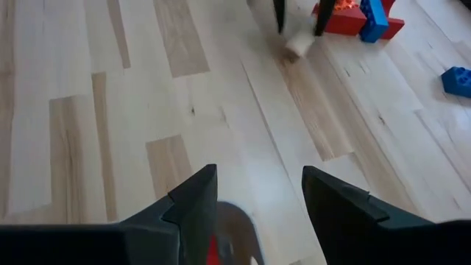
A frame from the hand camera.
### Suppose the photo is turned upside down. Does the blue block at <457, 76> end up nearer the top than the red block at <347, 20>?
yes

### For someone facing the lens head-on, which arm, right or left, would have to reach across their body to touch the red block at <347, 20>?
right

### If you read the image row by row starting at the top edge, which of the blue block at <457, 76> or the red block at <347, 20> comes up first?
the red block

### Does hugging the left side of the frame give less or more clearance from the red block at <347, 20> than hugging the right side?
more

